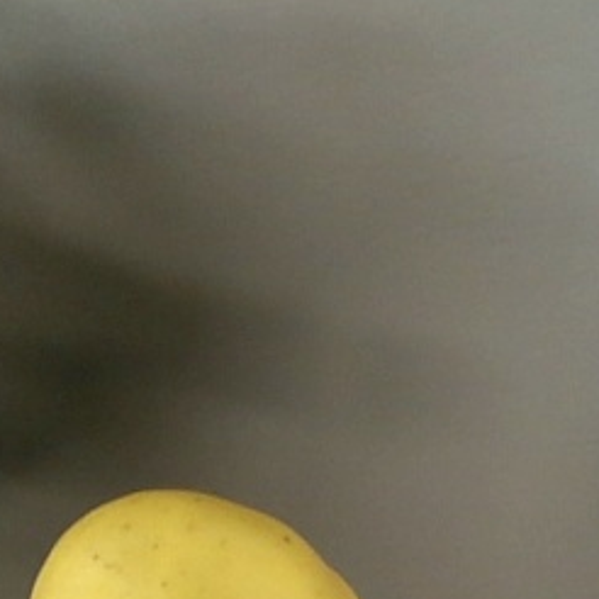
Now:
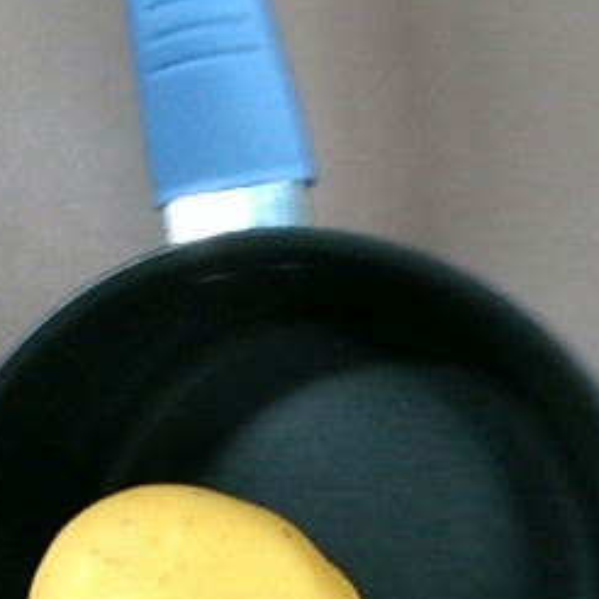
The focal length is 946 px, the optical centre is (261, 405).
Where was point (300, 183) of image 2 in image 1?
out of view
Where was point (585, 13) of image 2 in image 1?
out of view
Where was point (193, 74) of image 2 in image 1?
out of view
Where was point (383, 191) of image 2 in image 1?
out of view
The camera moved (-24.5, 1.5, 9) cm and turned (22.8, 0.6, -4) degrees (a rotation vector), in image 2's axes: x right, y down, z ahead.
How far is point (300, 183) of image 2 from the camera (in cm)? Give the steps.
Match in image 1: out of view, so can't triangulate
Depth by eye ≈ 21.5 cm
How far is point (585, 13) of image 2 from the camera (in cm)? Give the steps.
Match in image 1: out of view, so can't triangulate
Depth by eye ≈ 27.1 cm
